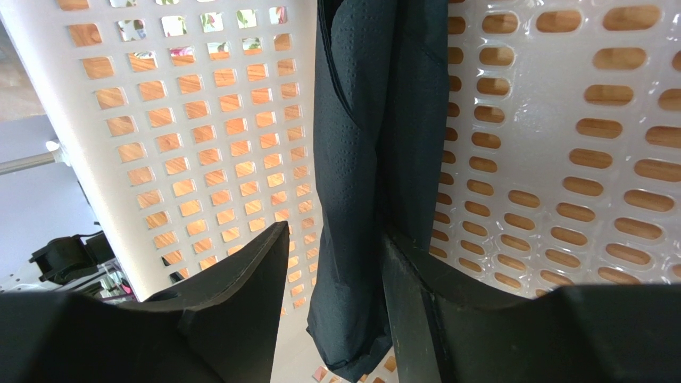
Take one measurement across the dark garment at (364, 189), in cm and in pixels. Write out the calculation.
Physical span ≈ 4.6 cm
Edge pixels: (317, 188), (436, 192)
Span in pixels = √((436 - 317)² + (192 - 188)²) = 119 px
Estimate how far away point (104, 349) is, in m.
0.039
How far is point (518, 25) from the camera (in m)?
0.103
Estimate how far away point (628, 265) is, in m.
0.109
